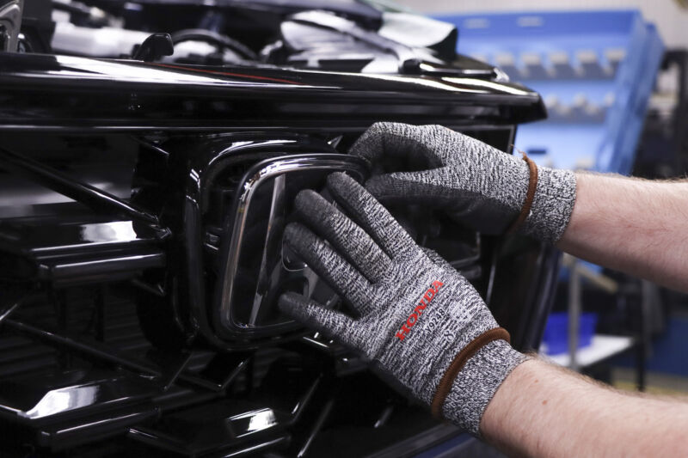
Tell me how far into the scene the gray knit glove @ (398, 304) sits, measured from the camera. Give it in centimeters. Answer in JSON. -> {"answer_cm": 87.4}
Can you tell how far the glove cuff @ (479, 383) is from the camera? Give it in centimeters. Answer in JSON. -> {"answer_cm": 87.5}
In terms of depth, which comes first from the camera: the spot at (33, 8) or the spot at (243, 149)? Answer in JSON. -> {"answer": "spot at (243, 149)"}
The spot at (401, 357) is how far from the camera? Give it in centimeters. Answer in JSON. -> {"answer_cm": 87.6}
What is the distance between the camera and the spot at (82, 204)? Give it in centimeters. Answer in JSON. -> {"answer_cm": 82.7}
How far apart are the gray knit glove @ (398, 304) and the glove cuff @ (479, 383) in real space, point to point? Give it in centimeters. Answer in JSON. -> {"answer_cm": 8.9}
